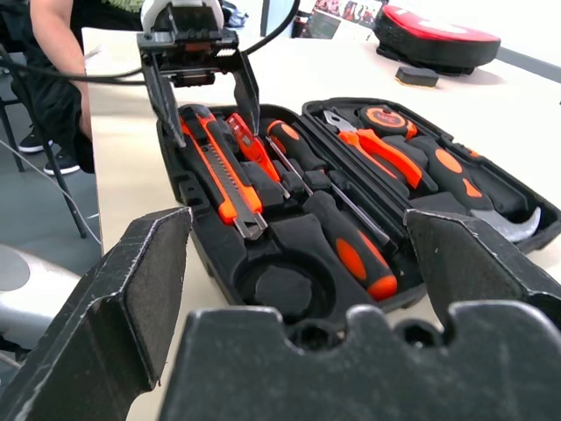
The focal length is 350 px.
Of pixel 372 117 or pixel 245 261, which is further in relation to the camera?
pixel 372 117

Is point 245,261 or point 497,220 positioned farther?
point 497,220

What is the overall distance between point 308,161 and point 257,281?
13.0 centimetres

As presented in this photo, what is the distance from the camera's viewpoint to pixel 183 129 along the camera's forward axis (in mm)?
292

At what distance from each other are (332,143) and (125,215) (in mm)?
188

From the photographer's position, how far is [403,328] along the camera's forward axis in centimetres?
5.2

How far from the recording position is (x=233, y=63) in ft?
0.993

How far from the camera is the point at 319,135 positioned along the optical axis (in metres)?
0.325

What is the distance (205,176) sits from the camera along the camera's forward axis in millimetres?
255

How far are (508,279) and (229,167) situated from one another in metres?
0.224

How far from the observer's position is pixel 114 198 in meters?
0.272

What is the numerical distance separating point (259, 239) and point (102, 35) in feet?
1.905

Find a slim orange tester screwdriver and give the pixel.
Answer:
(250,146)

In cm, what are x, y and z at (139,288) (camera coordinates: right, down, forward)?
(-2.5, 1.5, 6.3)

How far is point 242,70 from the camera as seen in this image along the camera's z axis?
0.299 m

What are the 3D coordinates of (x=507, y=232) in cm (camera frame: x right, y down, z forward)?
(17.5, 1.8, 25.8)

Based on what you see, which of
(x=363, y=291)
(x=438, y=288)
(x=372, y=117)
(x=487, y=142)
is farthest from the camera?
(x=487, y=142)

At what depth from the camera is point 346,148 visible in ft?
1.022
